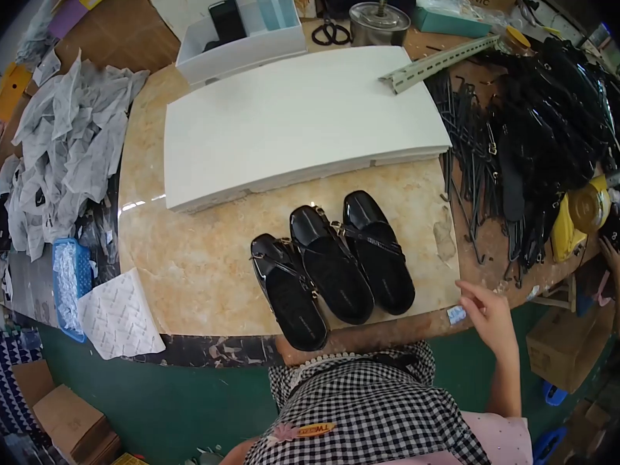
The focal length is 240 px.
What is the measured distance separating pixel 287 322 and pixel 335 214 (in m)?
0.217

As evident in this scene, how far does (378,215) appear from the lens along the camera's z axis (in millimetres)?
399

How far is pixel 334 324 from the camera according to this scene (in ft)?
1.381

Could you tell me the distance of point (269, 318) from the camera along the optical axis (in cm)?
43.3

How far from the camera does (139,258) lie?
0.467m

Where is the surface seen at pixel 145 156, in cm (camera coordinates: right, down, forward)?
(-43.0, -20.4, 49.2)

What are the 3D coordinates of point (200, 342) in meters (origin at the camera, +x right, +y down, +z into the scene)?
(-0.246, 0.245, 0.451)

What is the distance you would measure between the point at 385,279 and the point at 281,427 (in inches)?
11.61

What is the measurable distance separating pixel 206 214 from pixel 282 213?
6.42 inches

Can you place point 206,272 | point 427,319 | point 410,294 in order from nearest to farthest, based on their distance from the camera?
point 410,294 < point 427,319 < point 206,272

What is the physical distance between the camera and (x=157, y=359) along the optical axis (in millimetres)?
453

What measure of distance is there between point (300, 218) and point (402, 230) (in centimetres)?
19.5

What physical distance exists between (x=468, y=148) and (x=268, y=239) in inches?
18.14

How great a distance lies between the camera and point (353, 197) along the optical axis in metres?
0.415

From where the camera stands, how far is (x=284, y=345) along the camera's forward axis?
1.420 ft

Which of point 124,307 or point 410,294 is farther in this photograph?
point 124,307

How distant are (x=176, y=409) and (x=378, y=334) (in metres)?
1.410

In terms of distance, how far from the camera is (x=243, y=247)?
1.473ft

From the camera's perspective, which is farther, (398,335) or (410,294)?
(398,335)

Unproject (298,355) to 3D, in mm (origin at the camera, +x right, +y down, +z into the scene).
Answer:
(-22, 244, 427)

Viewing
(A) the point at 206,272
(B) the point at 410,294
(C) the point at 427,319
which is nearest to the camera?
(B) the point at 410,294

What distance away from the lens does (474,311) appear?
0.946 feet
